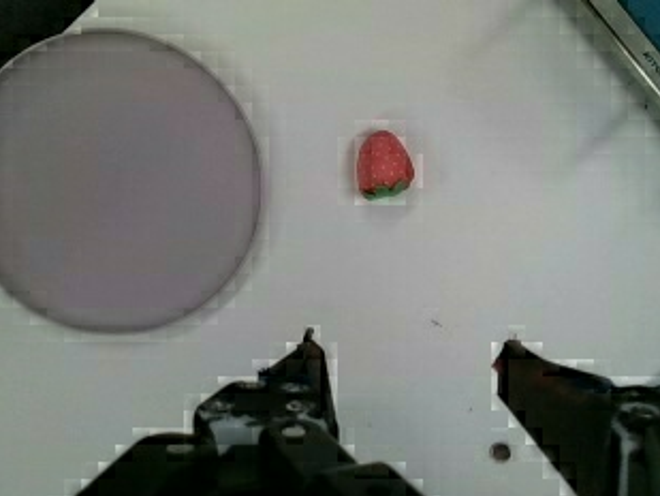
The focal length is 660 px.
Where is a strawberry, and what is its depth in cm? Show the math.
Position in the image: (383, 163)
Opposite edges: (381, 130), (386, 192)
Span in pixels = sqrt((386 - 381)^2 + (192 - 130)^2) = 62 px
True span: about 4.9 cm
Depth = focal length * true span / span in pixels = 660 * 4.9 / 62 = 52.2 cm
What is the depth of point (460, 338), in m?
0.513
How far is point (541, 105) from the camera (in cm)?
51.7
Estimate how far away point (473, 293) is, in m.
0.514
